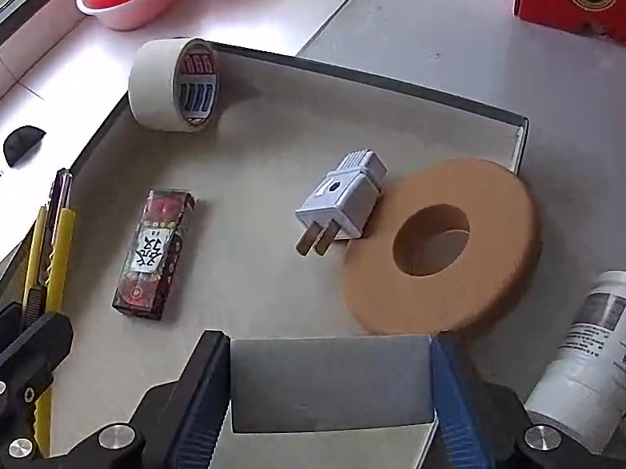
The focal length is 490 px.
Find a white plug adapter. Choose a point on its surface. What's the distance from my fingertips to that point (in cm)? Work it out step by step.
Where the fingertips would meet: at (335, 352), depth: about 12.9 cm
White plug adapter: at (340, 202), depth: about 20.2 cm
Ahead = object depth - fingertip depth = 20.2 - 12.9 = 7.3 cm
Right of the fingertips: about 0.3 cm
Down from the fingertips: about -4.2 cm
Straight-line distance = sqrt(ahead^2 + right^2 + down^2) = sqrt(7.3^2 + 0.3^2 + (-4.2)^2) = 8.4 cm
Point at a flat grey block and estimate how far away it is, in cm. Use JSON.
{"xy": [331, 383], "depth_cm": 11.8}
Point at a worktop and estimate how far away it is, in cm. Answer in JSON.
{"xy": [607, 118], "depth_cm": 25.5}
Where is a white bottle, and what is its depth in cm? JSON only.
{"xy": [603, 358], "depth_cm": 15.7}
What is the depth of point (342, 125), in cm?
26.3
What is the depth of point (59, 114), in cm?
109.2
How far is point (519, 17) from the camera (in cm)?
30.3
